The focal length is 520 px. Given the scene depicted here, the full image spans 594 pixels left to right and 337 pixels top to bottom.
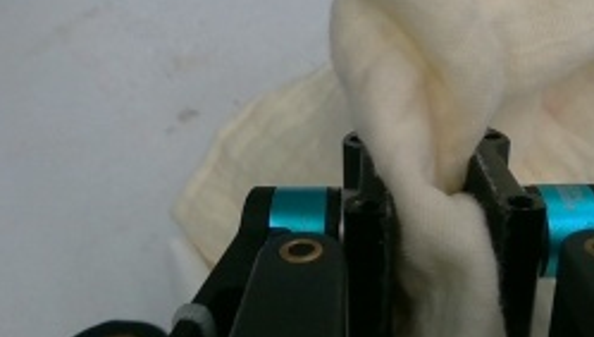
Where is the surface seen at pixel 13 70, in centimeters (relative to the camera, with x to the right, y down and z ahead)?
(-13.4, -4.7, 26.4)

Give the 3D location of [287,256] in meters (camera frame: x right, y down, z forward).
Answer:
(-0.001, 0.012, 0.070)

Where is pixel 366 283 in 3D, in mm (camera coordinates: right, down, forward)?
(12, 19, 85)

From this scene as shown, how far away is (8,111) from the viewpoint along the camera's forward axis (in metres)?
0.249

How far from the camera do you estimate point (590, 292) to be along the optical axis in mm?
58

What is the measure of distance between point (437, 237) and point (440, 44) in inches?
1.56

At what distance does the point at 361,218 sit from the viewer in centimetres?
8.2

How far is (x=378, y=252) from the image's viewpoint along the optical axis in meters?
0.083

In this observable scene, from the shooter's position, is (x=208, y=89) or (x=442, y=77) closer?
(x=442, y=77)

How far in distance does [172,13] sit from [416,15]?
193 millimetres

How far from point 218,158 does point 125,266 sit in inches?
1.97

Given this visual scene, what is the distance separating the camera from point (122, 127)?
0.230 m

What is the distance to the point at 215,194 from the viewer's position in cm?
19.9

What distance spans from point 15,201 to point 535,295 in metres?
0.202

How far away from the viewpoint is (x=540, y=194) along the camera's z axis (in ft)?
0.264

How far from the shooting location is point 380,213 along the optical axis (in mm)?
82

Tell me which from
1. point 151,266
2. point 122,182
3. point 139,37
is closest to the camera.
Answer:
point 151,266

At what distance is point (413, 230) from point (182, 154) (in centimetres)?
14.6

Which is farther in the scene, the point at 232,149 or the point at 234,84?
the point at 234,84

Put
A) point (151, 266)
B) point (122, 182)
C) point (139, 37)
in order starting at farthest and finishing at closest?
point (139, 37) > point (122, 182) > point (151, 266)

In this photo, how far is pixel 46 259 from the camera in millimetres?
202

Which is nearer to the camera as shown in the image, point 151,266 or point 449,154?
point 449,154

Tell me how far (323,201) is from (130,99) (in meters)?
0.175
